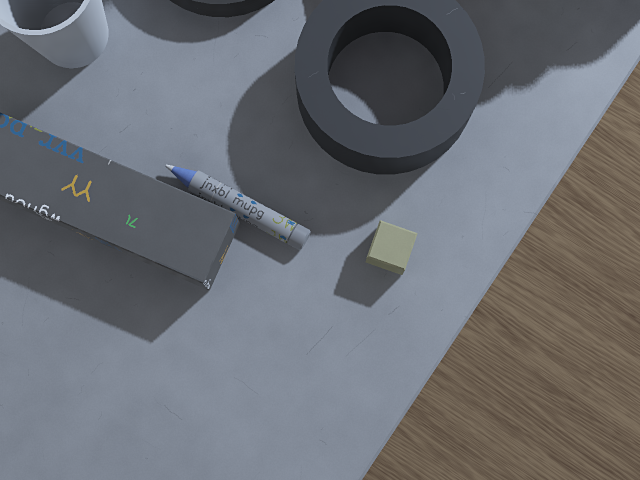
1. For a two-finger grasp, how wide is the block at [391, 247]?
0.9 in
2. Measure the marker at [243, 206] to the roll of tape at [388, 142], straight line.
4.0 in
